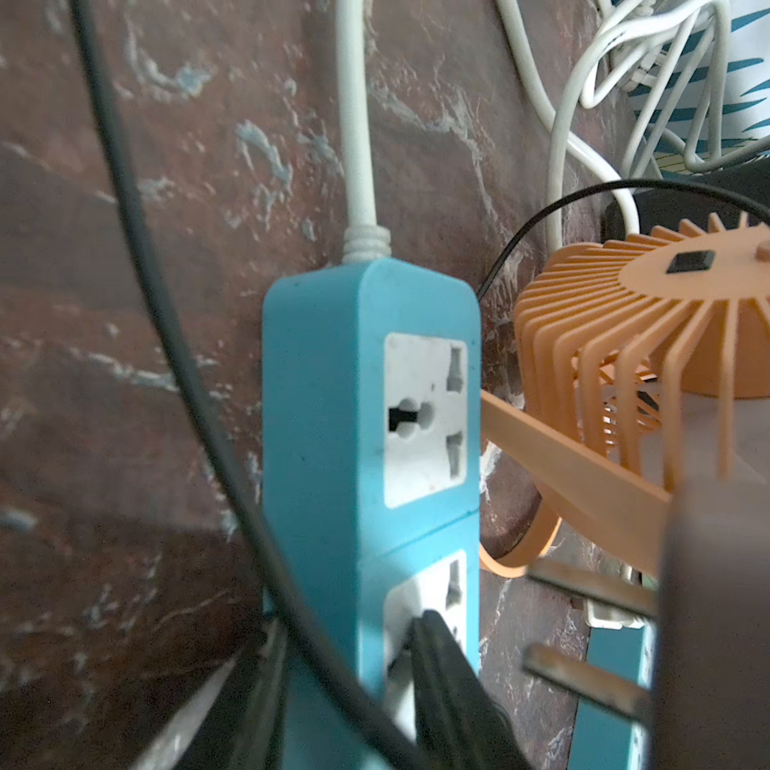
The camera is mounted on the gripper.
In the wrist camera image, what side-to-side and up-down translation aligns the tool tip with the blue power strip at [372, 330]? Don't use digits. Zero centimetres right, six centimetres up
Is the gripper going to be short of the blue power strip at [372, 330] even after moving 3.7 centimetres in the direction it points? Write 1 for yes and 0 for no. 0
